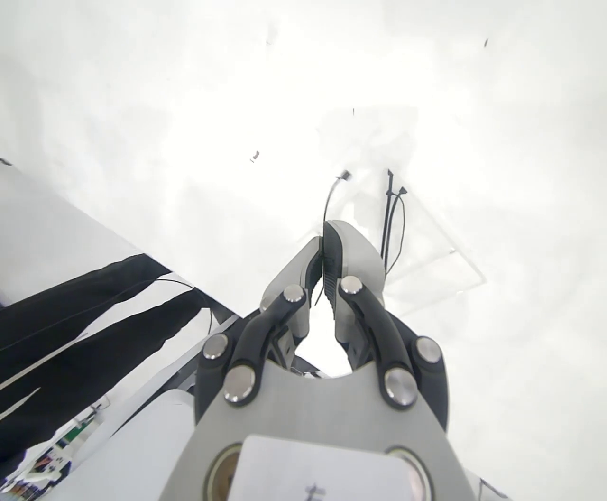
Operator: What's the as-the-crow-flies distance from the spot at (199, 219) to the spot at (489, 302)? (Unit: mm)
Robot: about 289 mm
Operator: Looking at this photo, is the spot at (311, 351) or the spot at (167, 124) farther from where the picture was taken?
Robot: the spot at (311, 351)
Operator: Depth-wise, how much farther is the spot at (199, 219) than the spot at (548, 122)? (Unit: mm)
Robot: about 116 mm
Operator: Tell me the distance from the viewpoint to the spot at (492, 297). (Unit: mm)
Robot: about 168 mm
Operator: Given the spot at (354, 352) and the spot at (489, 302), return the one farther from the camera.
Robot: the spot at (489, 302)
Operator: I'd like to know the distance between the spot at (548, 122) and the spot at (167, 124). (Unit: mm)
Robot: about 290 mm
